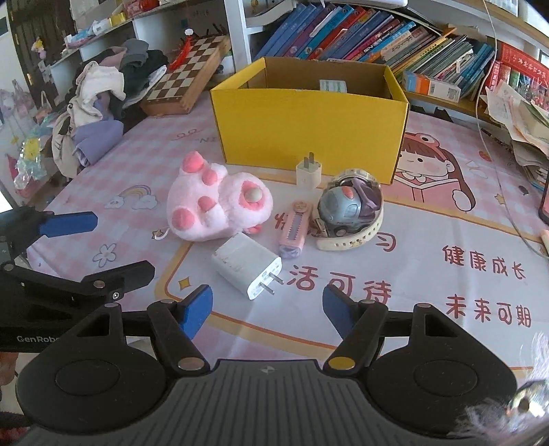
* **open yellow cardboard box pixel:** column 309, row 134
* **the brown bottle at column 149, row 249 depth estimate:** not in this picture
